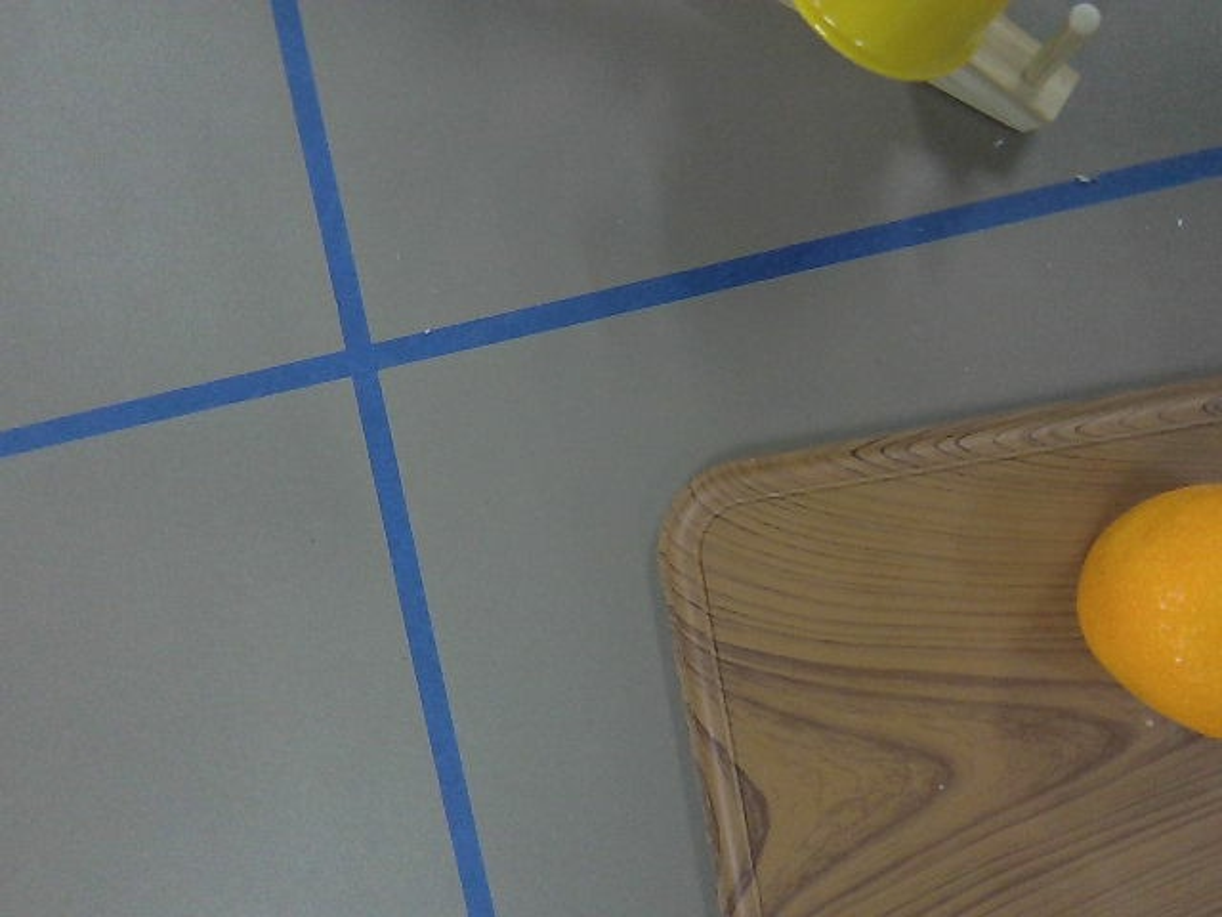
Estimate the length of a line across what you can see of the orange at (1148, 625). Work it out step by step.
Real size ≈ 6.1 cm
Endpoints: (1148, 499), (1148, 705)
Size in the image = 705 - 499 = 206 px
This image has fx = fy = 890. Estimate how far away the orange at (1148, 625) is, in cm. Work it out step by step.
Depth = focal length * real size / size in the image = 890 * 6.1 / 206 = 26.4 cm
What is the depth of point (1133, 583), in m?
0.26
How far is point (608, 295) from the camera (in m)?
0.32
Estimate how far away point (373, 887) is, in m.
0.33
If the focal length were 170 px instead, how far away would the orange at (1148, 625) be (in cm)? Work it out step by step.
Depth = focal length * real size / size in the image = 170 * 6.1 / 206 = 5.0 cm
